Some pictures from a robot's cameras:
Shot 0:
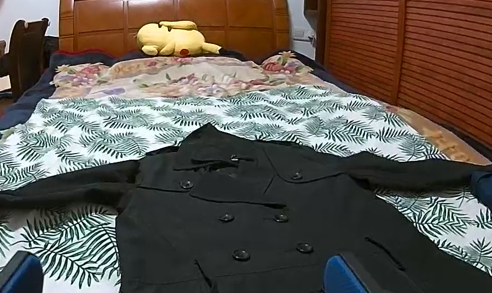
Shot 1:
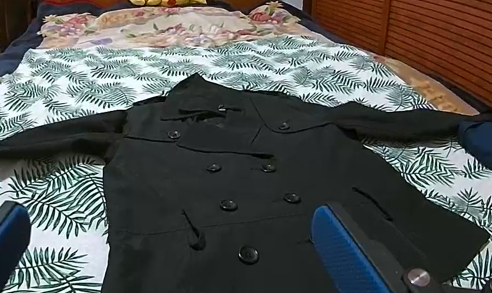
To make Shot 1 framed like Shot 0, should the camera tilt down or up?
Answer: Up.
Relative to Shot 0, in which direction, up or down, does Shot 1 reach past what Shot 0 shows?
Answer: Down.
